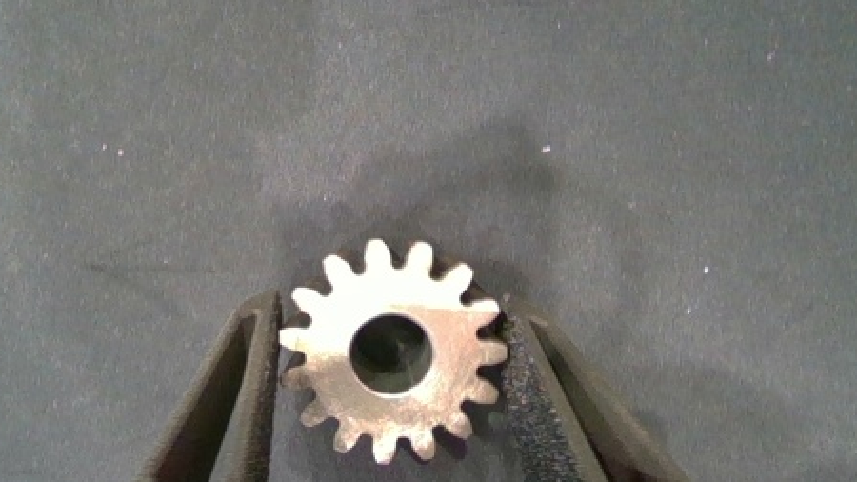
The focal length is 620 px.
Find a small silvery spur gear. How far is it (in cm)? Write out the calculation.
Position in the image: (406, 385)
Edge pixels: (304, 356), (506, 346)
Apparent span = sqrt((506 - 304)**2 + (356 - 346)**2) = 202 px
Real span ~ 3.9 cm
Depth = focal length * real span / apparent span = 620 * 3.9 / 202 = 12.0 cm
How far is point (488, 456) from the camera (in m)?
0.140
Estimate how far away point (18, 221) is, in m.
0.135
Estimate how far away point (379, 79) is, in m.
0.126
